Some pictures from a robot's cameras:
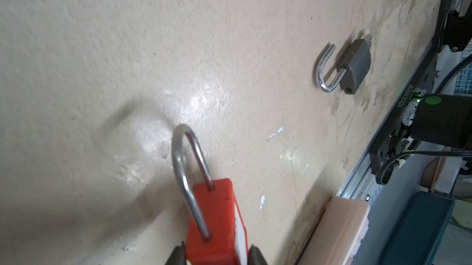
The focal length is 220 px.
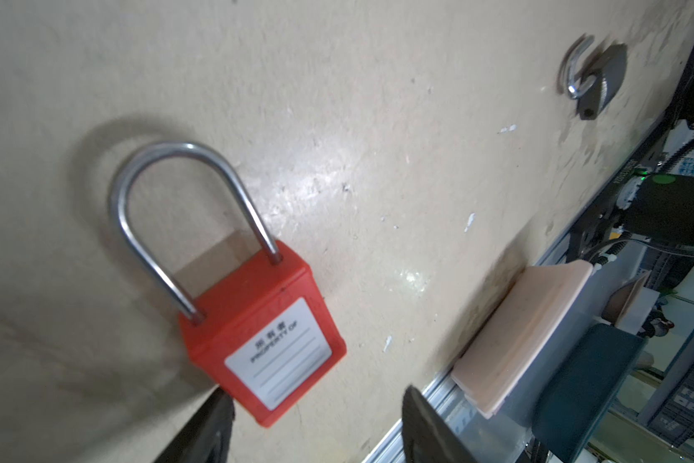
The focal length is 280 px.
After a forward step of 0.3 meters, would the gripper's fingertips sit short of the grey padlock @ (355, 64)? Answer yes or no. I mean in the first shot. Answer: no
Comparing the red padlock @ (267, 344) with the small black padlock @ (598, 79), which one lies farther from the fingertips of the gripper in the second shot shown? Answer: small black padlock
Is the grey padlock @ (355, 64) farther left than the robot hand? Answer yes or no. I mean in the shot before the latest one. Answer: no
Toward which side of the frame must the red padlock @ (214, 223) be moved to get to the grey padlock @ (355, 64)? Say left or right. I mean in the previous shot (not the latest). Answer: right
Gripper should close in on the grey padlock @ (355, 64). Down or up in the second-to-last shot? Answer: up
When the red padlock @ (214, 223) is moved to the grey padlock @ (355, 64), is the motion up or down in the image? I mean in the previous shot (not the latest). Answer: up
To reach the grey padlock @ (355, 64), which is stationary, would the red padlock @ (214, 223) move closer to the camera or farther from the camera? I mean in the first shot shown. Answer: farther
